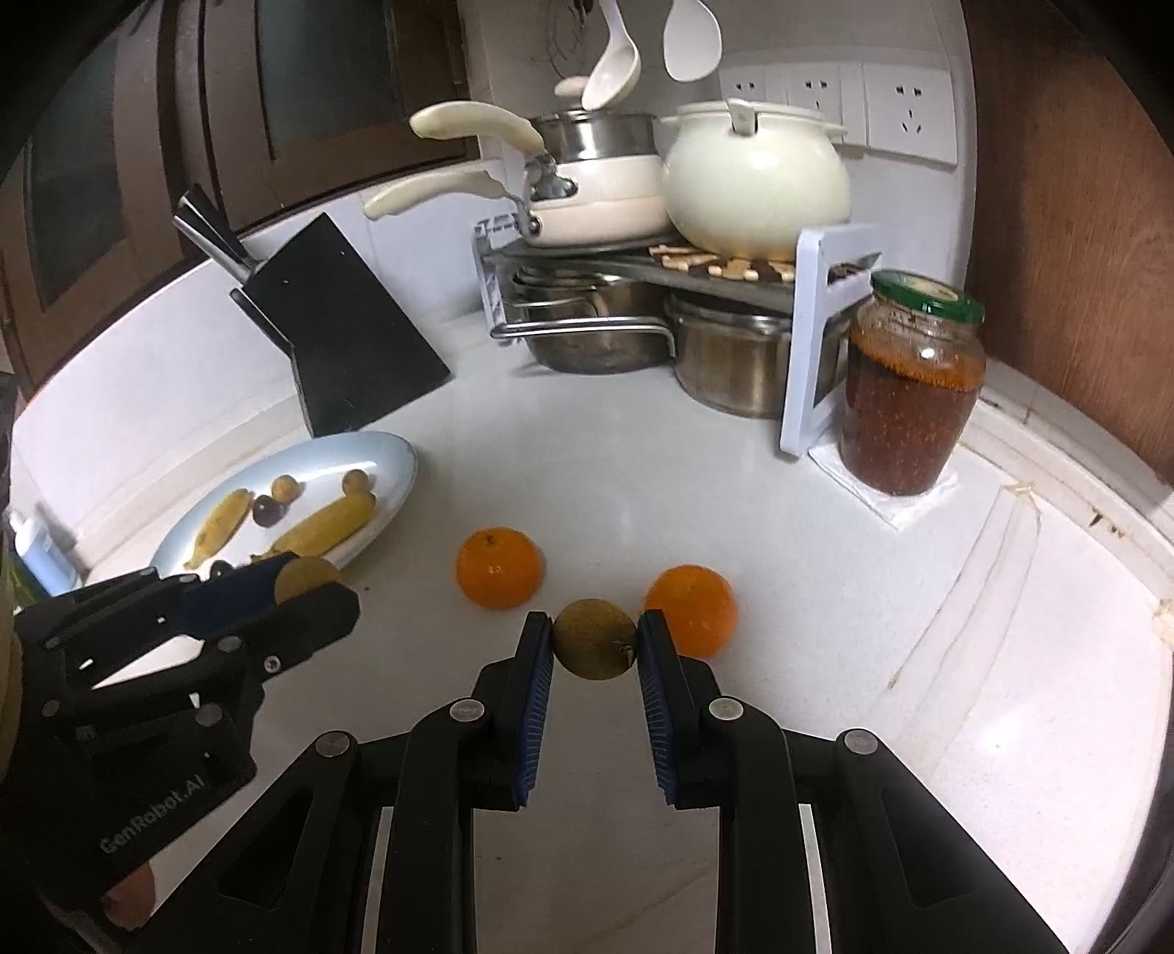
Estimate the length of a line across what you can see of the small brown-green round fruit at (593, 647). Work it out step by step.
Physical span ≈ 2.2 cm
Edge pixels: (593, 599), (593, 680)
Span in pixels = 680 - 599 = 81 px
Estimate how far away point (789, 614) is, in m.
0.223
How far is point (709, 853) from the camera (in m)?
0.140
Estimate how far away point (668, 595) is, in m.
0.204
